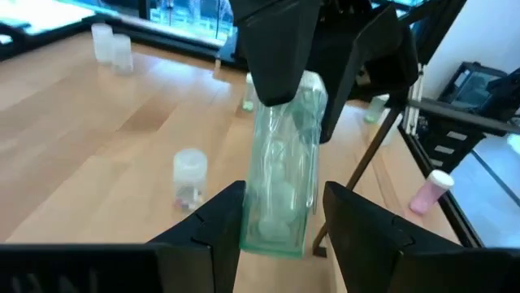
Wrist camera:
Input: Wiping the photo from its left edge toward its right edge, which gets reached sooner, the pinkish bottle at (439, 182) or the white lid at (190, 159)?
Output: The white lid
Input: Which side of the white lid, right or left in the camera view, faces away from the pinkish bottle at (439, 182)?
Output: Left
